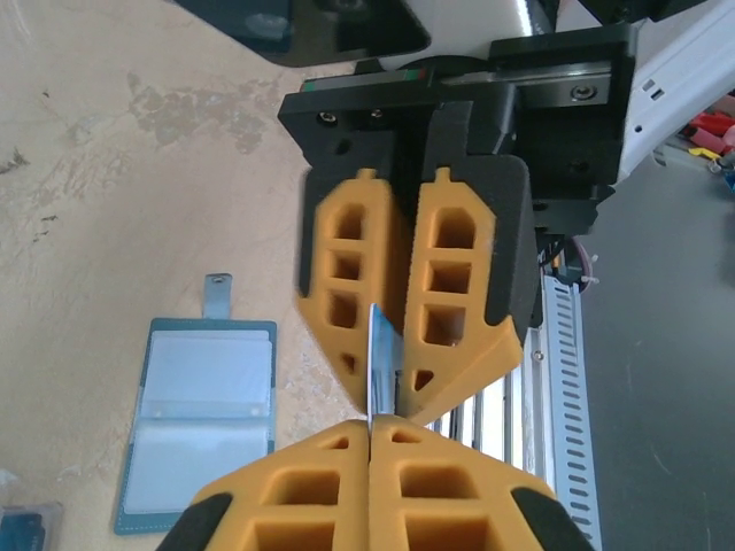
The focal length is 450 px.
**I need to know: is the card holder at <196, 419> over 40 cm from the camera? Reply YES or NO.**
NO

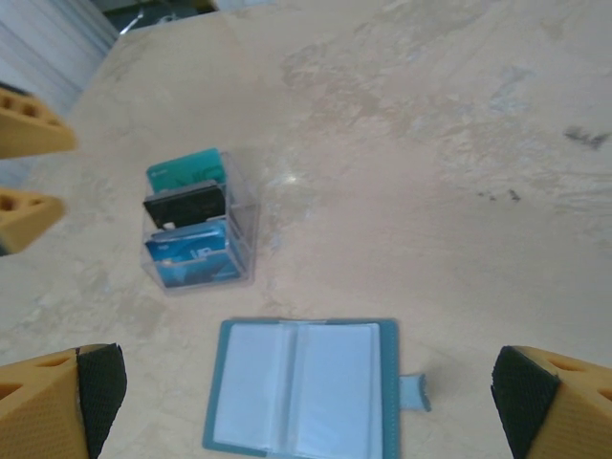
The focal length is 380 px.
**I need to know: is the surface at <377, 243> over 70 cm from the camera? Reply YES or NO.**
NO

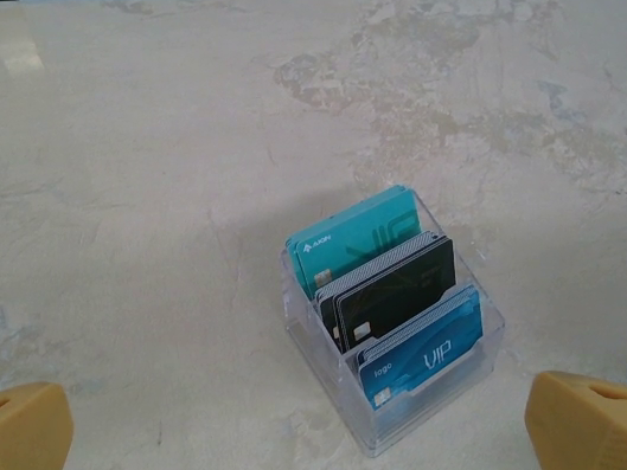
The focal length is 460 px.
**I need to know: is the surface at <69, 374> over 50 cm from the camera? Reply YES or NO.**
NO

